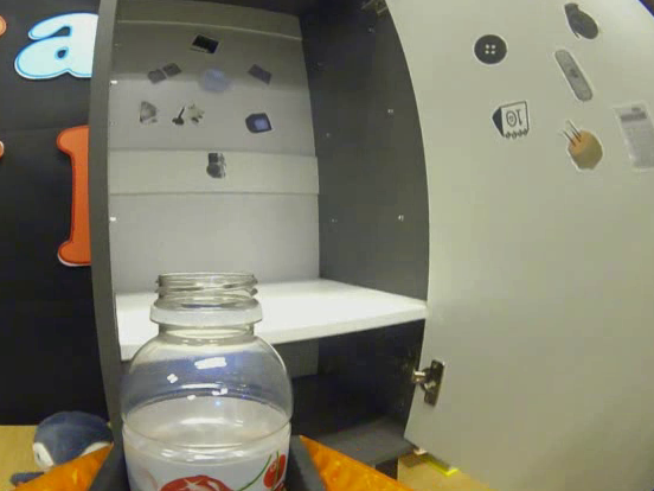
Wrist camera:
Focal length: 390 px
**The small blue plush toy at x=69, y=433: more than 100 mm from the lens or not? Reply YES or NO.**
YES

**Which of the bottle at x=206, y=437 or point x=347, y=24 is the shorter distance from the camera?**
the bottle at x=206, y=437

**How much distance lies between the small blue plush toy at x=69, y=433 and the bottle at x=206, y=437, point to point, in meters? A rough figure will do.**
0.31 m

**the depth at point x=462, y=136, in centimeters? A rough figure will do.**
39 cm

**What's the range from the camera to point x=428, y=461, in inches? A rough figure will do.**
21 in

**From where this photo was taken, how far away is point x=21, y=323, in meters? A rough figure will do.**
0.53 m

